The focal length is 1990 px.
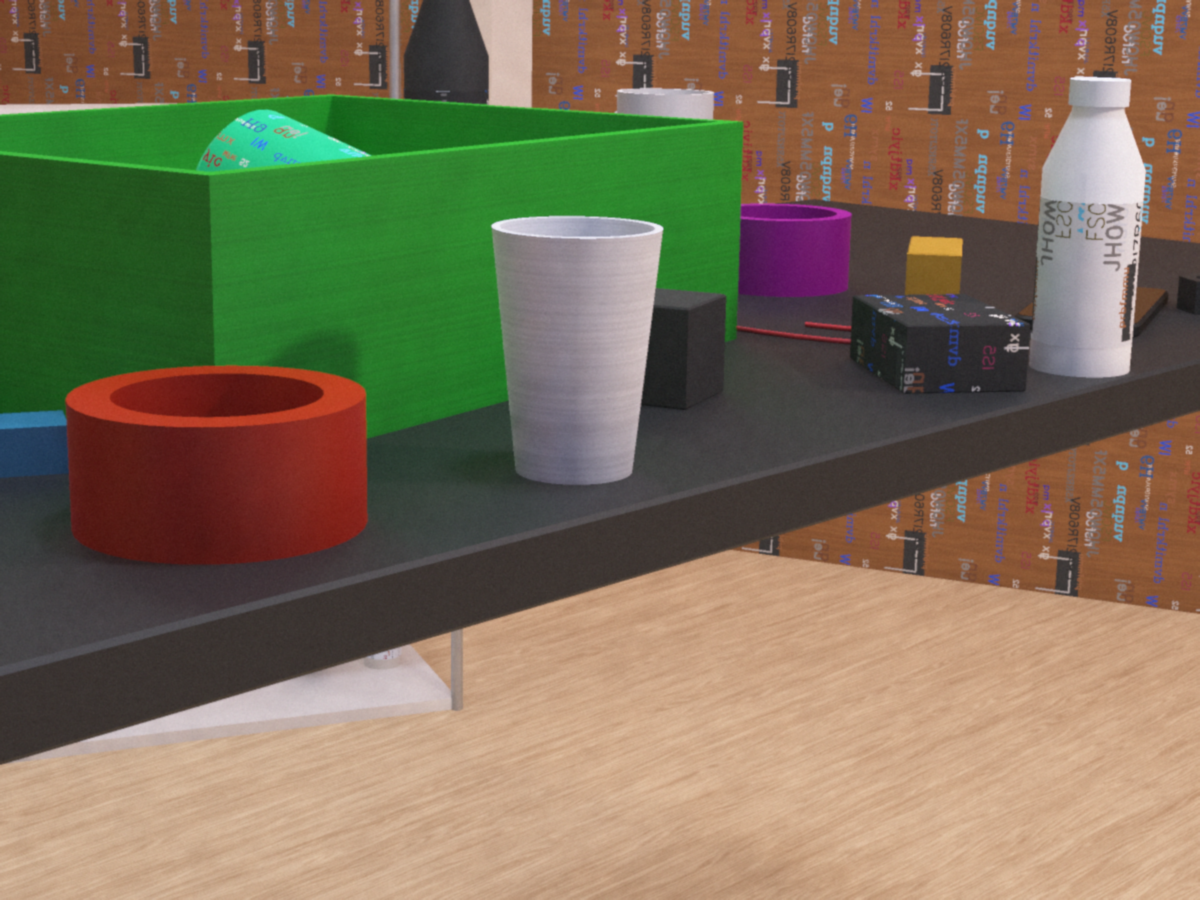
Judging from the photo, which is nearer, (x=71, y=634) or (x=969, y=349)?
(x=71, y=634)

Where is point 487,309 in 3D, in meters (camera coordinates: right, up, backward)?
(-0.052, 0.065, -0.920)

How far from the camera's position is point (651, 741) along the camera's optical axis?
2.679m

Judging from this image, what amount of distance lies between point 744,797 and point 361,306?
1751 mm

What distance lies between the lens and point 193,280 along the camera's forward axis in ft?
2.555

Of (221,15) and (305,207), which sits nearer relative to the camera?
(305,207)

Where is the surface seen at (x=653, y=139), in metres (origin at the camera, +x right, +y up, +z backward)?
(0.027, 0.158, -1.013)

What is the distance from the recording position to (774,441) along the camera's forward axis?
34.28 inches

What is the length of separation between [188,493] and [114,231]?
172mm

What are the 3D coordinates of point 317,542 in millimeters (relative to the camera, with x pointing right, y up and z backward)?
(-99, -32, -695)

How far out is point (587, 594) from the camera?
10.837ft

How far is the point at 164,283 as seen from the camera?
0.788m

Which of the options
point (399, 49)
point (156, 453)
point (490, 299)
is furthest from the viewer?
point (399, 49)

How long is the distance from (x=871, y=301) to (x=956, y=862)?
143.9cm

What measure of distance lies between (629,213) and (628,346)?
0.237m

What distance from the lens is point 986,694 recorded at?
287.6cm

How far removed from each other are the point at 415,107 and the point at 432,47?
0.192 meters

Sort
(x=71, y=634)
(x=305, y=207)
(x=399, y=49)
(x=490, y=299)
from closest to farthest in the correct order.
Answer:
(x=71, y=634) → (x=305, y=207) → (x=490, y=299) → (x=399, y=49)

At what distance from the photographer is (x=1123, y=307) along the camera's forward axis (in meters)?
1.019

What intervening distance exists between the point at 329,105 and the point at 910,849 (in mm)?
1424

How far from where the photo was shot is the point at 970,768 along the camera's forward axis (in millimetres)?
2606

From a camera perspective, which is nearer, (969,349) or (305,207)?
(305,207)

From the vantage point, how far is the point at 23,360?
0.846m
